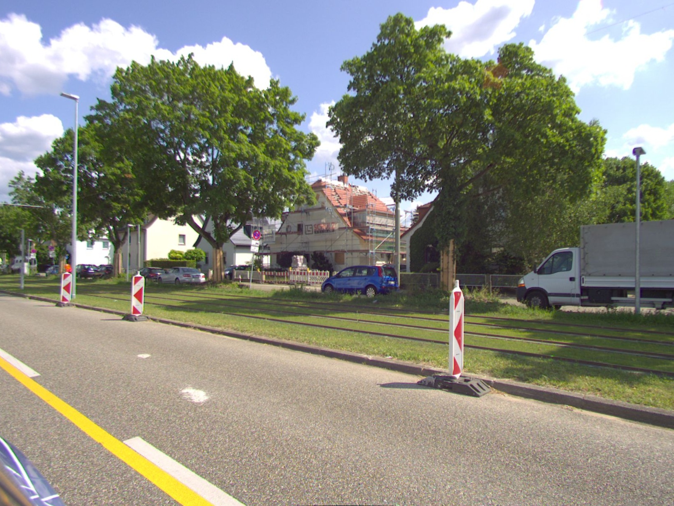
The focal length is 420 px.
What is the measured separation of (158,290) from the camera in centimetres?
2672

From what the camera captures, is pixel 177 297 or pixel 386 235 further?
pixel 386 235

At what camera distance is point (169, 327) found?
10451 millimetres

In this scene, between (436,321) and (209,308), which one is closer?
(436,321)

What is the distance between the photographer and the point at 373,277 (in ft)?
61.8

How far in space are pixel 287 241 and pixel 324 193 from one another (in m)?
6.79

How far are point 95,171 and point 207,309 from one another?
2761cm

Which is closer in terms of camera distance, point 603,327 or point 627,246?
point 603,327

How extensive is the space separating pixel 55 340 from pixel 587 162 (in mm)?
16094

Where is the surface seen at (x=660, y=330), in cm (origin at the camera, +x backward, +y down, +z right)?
(-962, 176, 756)

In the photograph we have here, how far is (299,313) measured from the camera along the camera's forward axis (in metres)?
13.7

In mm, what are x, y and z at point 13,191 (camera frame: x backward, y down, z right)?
(-46972, -6540, -35252)

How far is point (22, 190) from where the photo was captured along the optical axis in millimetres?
48557

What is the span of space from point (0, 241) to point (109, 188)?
42237 millimetres

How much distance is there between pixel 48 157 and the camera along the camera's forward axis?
3583 cm

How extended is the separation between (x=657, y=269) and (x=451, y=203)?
6.96 m

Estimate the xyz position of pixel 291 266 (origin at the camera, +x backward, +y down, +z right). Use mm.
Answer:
(-39957, 1256, -4292)

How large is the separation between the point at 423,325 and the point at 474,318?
2.20 metres

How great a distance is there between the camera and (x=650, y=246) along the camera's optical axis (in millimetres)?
11854

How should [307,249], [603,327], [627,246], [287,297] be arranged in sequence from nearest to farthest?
[603,327]
[627,246]
[287,297]
[307,249]

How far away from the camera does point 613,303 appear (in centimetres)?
1257

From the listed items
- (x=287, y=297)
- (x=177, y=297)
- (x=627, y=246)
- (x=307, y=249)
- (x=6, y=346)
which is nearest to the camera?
(x=6, y=346)

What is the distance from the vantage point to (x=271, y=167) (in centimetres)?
2493
